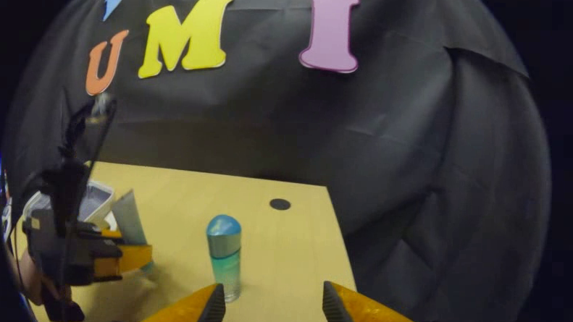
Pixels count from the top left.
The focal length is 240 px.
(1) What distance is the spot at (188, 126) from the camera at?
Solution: about 738 millimeters
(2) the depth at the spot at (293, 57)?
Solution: about 663 millimeters
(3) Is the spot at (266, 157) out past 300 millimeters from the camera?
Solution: yes
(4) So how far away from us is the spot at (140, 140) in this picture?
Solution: about 740 millimeters
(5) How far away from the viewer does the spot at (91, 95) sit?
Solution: about 630 millimeters
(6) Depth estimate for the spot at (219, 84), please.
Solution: about 695 millimeters
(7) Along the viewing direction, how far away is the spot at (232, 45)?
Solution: about 656 millimeters
